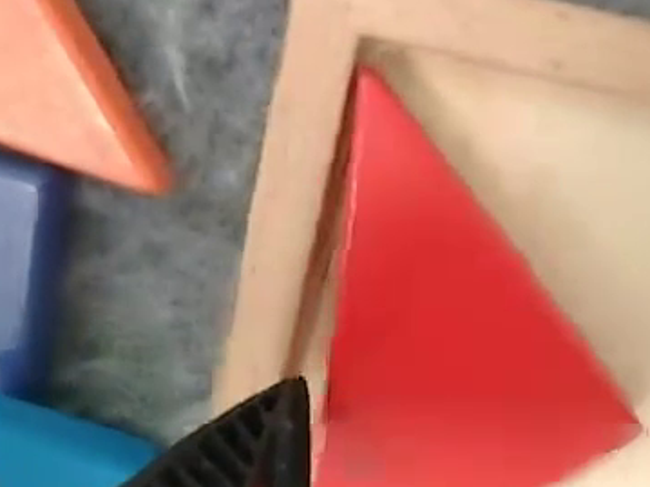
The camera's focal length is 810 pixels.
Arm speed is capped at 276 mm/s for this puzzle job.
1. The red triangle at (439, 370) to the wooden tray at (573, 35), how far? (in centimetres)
5.6
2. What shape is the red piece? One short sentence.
The red piece is a triangle.
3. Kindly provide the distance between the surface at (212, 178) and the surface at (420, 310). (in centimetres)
4.0
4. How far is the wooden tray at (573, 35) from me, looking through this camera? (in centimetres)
11.3
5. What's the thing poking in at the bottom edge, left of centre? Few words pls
black ribbed gripper fingertip
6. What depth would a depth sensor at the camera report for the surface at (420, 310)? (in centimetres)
13.0
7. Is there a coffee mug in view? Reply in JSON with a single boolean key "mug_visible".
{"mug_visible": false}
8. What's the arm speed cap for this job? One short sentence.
The arm speed is capped at 276 mm/s.
